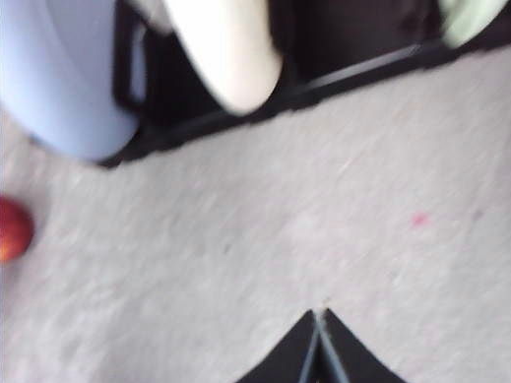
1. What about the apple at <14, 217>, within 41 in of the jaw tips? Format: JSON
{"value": true}
